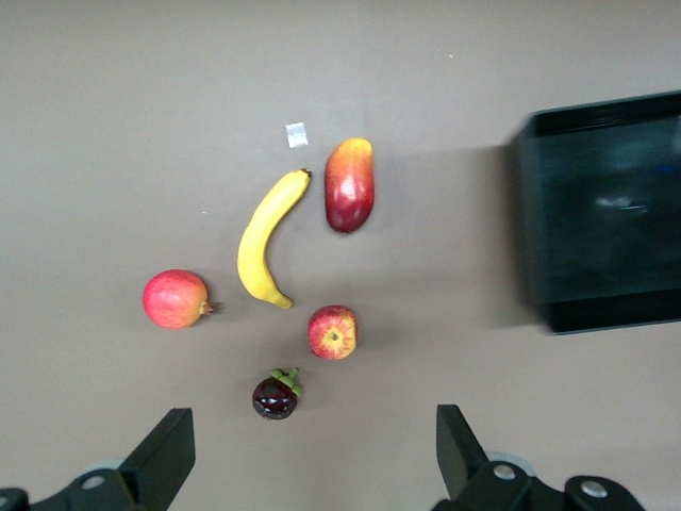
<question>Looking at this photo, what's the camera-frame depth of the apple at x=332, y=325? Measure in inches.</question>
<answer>I'd estimate 21in.</answer>
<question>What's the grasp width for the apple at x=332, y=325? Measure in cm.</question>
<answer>The apple at x=332, y=325: about 6cm.</answer>
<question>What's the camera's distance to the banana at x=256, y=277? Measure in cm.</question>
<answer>That's 54cm.</answer>
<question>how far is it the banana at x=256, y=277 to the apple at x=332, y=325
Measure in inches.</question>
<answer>Estimated: 5in.</answer>
